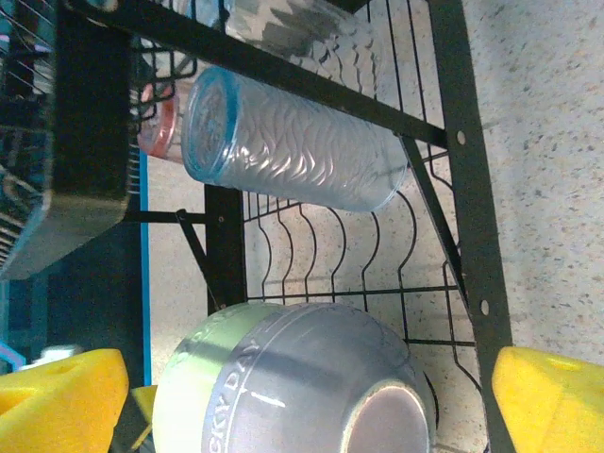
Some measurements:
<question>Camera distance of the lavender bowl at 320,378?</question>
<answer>18.6 centimetres</answer>
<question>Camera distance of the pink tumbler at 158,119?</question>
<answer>26.9 centimetres</answer>
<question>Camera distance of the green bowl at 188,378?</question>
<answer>23.6 centimetres</answer>
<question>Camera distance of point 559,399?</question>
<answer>7.0 centimetres</answer>
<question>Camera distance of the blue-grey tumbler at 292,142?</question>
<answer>21.4 centimetres</answer>
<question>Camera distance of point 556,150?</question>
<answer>22.0 centimetres</answer>
